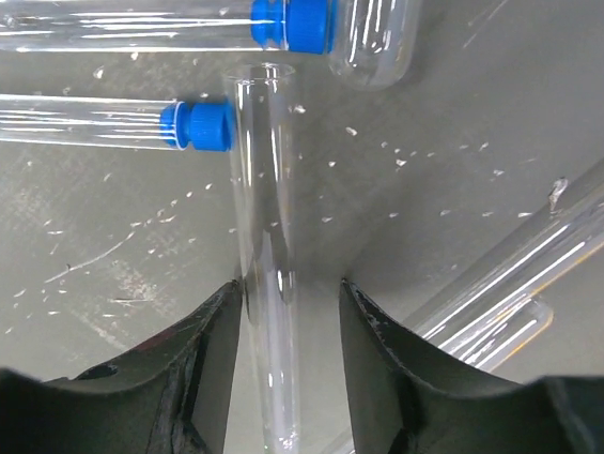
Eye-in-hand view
### What's the distance to point column 83, row 153 from the camera position? Reply in plain English.
It's about 12.6 centimetres away.

### What's the distance to point column 202, row 176 from the camera position? Reply in plain English.
It's about 12.8 centimetres away.

### What's the distance to point column 65, row 155 from the camera position? Reply in plain English.
It's about 12.7 centimetres away.

